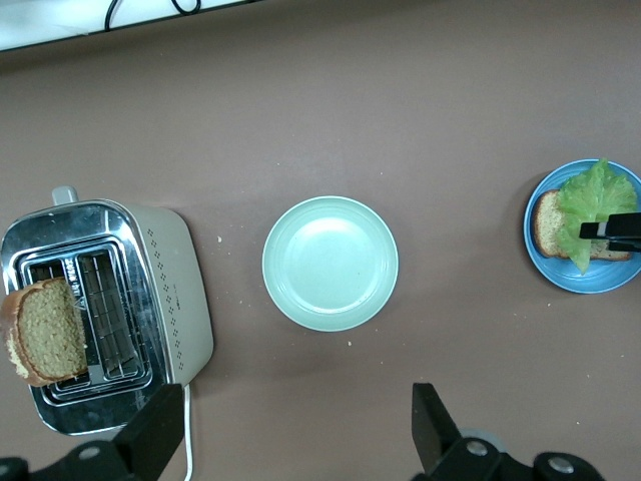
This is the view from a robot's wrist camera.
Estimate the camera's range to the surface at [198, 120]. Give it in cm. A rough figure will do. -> 58cm.
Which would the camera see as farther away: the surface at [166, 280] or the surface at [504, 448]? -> The surface at [504, 448].
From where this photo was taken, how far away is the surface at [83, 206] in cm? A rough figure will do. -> 40cm.
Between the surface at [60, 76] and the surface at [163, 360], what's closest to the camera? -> The surface at [163, 360].
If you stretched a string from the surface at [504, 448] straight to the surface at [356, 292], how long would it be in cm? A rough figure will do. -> 34cm.
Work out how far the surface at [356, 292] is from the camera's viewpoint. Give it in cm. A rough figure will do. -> 58cm.
